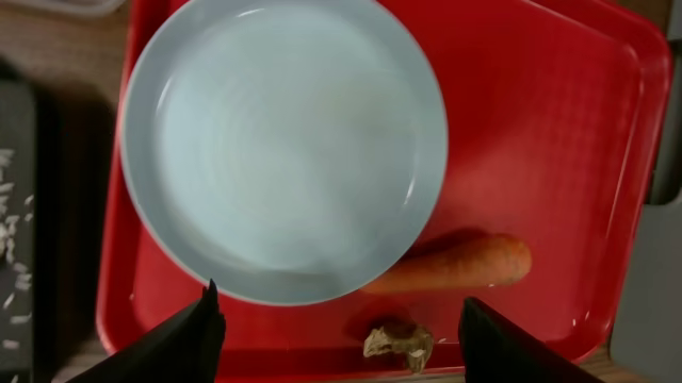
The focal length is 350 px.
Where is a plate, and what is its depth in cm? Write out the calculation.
Position in the image: (285, 137)
Edge pixels: (122, 152), (447, 152)
Size in the image = 447 − 122 = 325 px
Actual size ≈ 18.4 cm
Distance from the camera = focal length × actual size ÷ size in the image = 350 × 18.4 ÷ 325 = 19.8 cm
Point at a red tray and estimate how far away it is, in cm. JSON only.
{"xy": [552, 65], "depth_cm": 27.1}
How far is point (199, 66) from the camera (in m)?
0.187
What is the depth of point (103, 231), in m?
0.185
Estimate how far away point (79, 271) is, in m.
0.184
